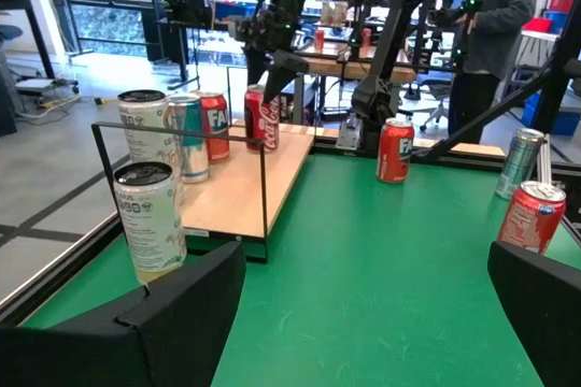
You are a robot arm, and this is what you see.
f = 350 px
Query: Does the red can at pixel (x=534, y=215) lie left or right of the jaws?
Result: right
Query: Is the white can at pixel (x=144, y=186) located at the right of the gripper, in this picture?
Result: no
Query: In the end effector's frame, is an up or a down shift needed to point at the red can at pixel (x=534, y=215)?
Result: down
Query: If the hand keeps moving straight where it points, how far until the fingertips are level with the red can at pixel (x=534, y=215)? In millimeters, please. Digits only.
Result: 315
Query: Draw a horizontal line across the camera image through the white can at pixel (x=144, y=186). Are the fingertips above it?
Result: no
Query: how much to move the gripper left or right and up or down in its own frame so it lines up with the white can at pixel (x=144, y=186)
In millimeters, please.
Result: 197 left; 50 down
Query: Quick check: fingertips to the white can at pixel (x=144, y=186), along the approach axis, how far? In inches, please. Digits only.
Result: 8.7
